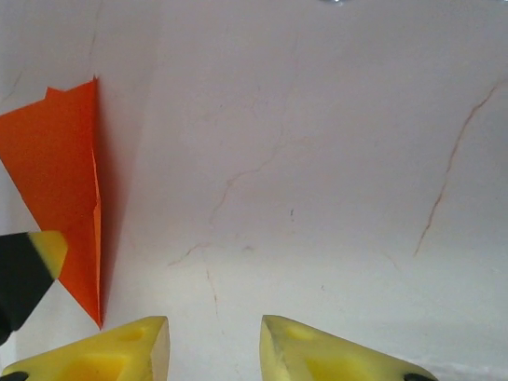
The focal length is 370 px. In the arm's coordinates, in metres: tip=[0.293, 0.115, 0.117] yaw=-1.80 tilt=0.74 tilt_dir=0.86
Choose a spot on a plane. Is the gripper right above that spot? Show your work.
Plane: at (63, 189)
Spot straight below the gripper: (353, 247)
Offset right in the picture: about -0.215 m
Offset up in the picture: about 0.014 m
Picture right, in the arm's axes = (cos(yaw), sin(yaw)) = (cos(-1.80), sin(-1.80)) = (-0.227, -0.974)
Picture up, in the arm's axes = (-sin(yaw), cos(yaw)) = (0.974, -0.227)
Move = offset right * picture right + offset up * picture up = -0.215 * (-0.227, -0.974) + 0.014 * (0.974, -0.227) = (0.062, 0.206) m
Goal = tip + move = (0.293, 0.115) + (0.062, 0.206) = (0.355, 0.321) m
Length of the move = sqrt(0.062^2 + 0.206^2) = 0.215 m
Lined up (within 0.02 m)? 0.215 >= 0.02, so no
